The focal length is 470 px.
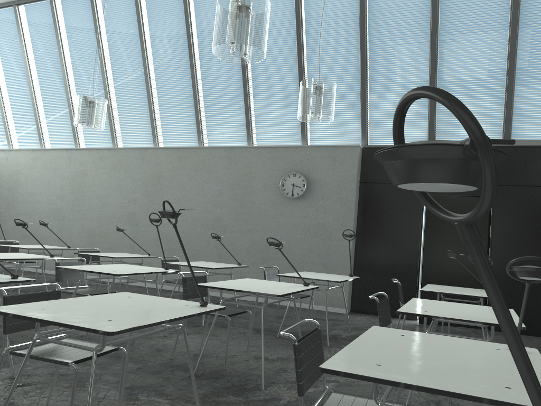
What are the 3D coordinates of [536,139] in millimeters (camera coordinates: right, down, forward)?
(3620, -866, 6376)

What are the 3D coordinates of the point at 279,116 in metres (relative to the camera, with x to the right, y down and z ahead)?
(0.15, -1.44, 7.77)

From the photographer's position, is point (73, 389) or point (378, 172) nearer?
point (73, 389)

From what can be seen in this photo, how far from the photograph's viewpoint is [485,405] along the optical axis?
325 centimetres

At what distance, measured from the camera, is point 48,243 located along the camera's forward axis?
938 cm

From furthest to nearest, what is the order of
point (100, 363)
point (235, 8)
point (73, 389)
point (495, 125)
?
point (495, 125), point (100, 363), point (235, 8), point (73, 389)

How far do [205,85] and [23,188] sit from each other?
472 cm

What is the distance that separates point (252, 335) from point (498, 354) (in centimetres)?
340

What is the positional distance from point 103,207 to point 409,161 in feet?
29.9

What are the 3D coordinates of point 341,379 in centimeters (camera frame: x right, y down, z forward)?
(54, 136, 361)

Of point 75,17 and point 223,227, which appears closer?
point 223,227

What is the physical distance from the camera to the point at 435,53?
6.59 meters

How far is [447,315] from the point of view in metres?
2.84

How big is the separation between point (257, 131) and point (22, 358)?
17.3 feet

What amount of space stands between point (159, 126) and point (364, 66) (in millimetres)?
3948

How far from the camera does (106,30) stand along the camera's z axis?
28.7 ft

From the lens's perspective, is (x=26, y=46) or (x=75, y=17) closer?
(x=75, y=17)

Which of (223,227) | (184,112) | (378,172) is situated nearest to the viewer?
(378,172)

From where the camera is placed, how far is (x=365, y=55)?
275 inches

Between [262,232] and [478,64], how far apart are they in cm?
397

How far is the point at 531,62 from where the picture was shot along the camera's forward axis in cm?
620

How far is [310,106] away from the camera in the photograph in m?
4.53

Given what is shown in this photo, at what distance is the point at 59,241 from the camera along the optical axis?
365 inches
